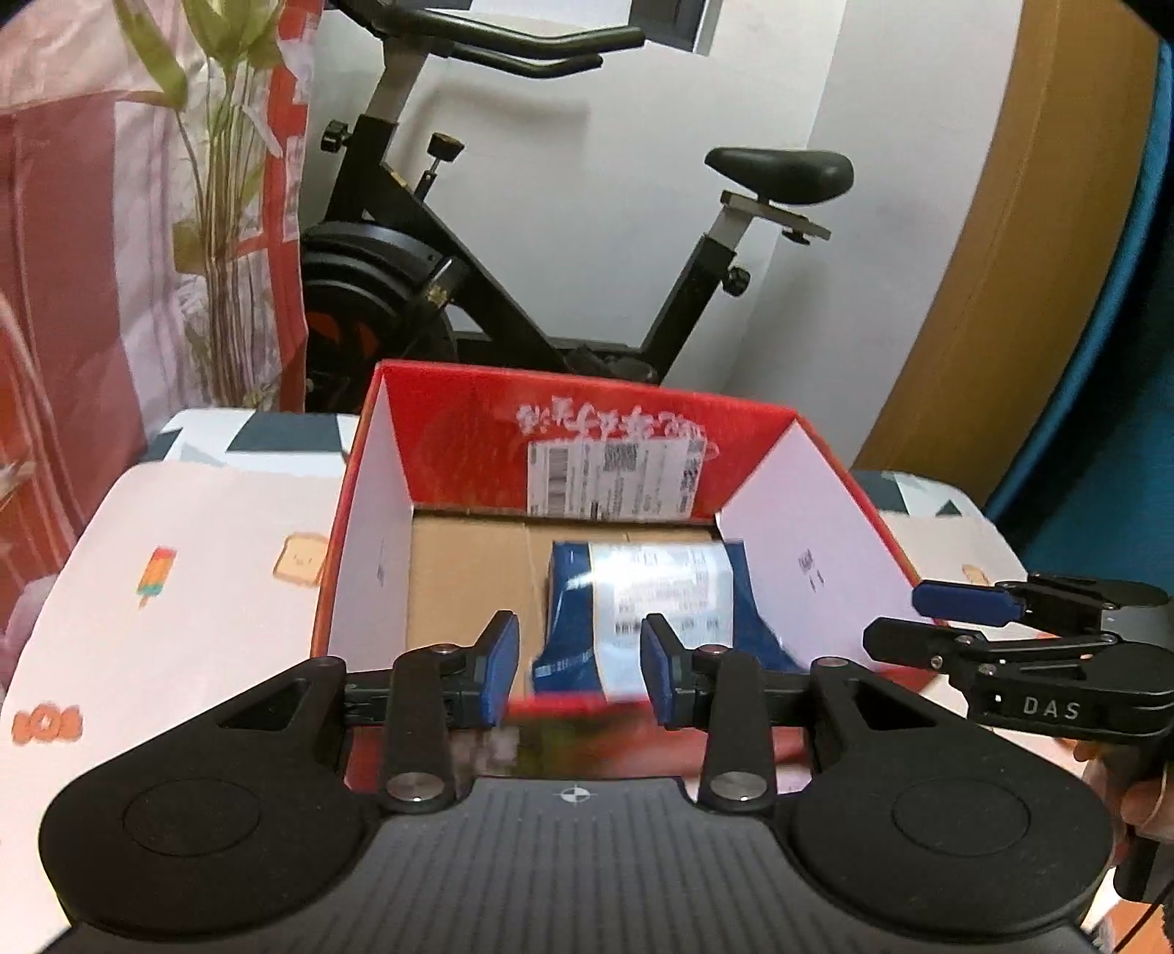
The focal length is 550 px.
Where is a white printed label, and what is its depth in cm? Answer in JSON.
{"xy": [646, 478], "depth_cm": 39.5}
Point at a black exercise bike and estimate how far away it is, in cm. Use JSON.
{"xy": [385, 269], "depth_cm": 76.0}
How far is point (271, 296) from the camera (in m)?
0.572
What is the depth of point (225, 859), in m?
0.039
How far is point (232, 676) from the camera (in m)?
0.261
